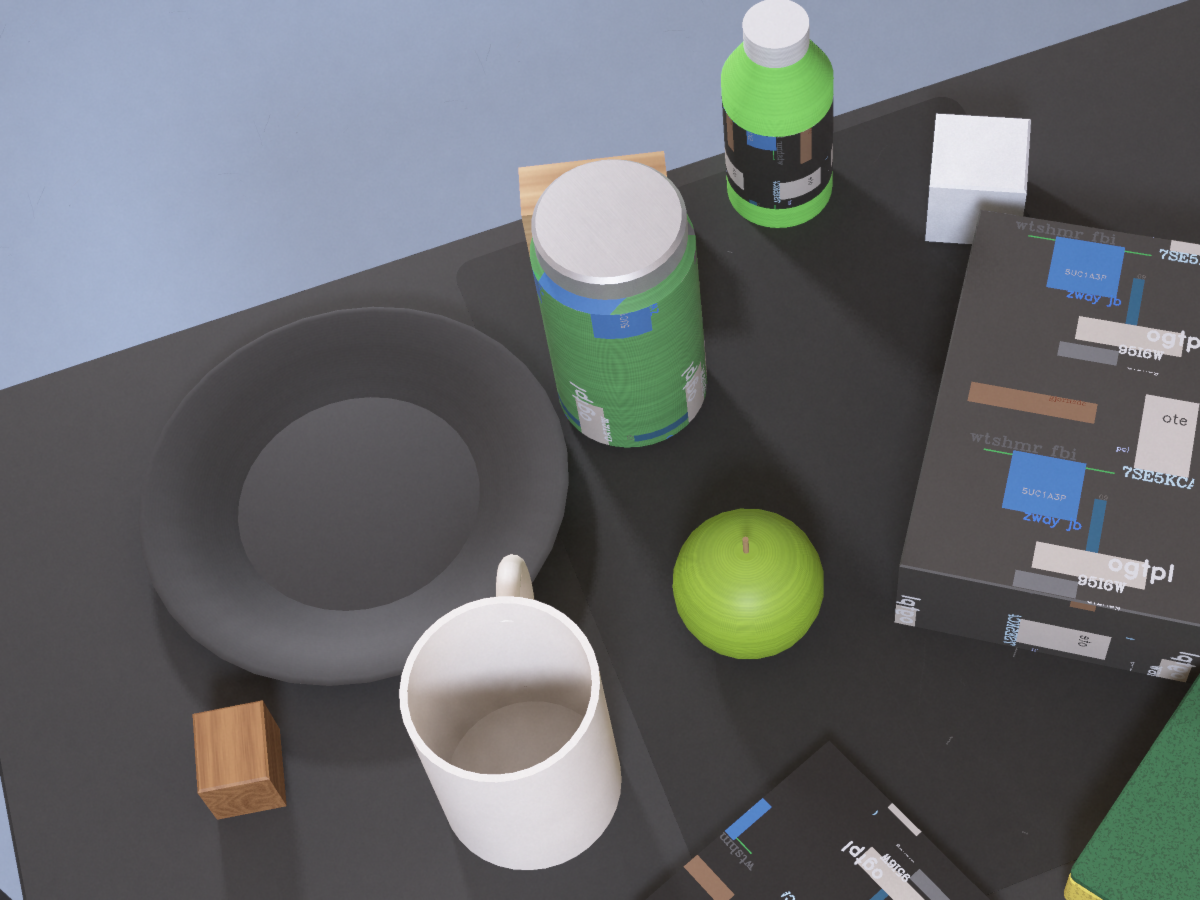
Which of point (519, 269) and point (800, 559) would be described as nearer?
point (800, 559)

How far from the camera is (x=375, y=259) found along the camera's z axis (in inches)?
81.24

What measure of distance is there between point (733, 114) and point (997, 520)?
234 mm

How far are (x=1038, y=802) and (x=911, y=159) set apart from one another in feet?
1.121

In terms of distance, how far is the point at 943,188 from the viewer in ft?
3.030

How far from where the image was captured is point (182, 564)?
0.891 m

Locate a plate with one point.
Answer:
(349, 491)

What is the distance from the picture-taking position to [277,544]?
2.963ft

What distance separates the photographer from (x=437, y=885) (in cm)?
81.7

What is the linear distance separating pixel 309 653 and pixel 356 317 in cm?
17.6

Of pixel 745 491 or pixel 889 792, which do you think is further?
pixel 745 491

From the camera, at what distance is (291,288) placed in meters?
2.054

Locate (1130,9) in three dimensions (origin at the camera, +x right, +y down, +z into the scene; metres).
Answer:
(0.578, -0.480, 2.143)

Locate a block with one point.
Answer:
(975, 173)

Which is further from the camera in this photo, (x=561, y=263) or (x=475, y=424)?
(x=475, y=424)

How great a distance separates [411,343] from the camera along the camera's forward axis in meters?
0.942

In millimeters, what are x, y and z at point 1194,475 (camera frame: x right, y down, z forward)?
(248, 11, 821)

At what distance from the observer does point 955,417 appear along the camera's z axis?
2.775ft

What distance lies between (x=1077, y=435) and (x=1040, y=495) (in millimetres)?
34
